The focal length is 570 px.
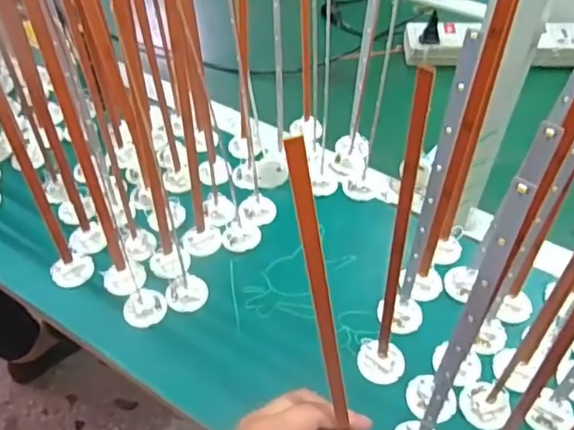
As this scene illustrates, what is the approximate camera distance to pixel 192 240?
0.575 meters

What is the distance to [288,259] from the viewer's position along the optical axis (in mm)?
569

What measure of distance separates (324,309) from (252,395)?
0.614 feet

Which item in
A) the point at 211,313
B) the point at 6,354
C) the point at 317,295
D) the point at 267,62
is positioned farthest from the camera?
the point at 6,354

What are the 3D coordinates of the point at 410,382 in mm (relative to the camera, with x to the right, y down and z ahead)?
(103, 139, 478)

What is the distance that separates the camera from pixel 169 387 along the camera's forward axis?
480 mm

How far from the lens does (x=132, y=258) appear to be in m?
0.557

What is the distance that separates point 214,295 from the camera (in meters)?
0.545

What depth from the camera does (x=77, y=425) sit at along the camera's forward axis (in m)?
1.202

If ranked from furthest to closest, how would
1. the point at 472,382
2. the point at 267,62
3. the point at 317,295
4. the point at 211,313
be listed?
the point at 267,62, the point at 211,313, the point at 472,382, the point at 317,295

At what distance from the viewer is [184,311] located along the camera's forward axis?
528 mm

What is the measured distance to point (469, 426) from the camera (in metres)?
0.456

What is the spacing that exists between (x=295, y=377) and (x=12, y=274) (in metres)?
0.295

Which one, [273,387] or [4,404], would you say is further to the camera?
[4,404]

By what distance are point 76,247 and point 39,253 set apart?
41 mm

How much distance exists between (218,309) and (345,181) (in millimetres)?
207

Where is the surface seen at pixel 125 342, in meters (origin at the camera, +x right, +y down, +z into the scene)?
(-0.143, 0.114, 0.506)

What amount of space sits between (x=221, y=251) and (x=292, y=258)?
0.234 feet

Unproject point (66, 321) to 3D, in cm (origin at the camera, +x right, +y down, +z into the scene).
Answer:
(-20.0, 9.6, 51.5)

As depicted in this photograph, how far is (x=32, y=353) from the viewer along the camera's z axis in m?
1.218

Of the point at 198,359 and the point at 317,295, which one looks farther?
the point at 198,359

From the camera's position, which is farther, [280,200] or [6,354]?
[6,354]

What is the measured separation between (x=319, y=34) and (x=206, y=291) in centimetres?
62.8
